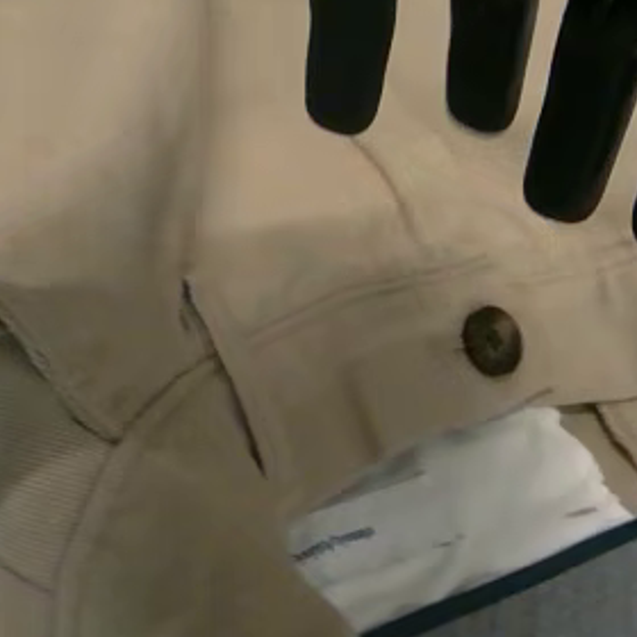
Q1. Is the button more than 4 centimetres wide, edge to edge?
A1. no

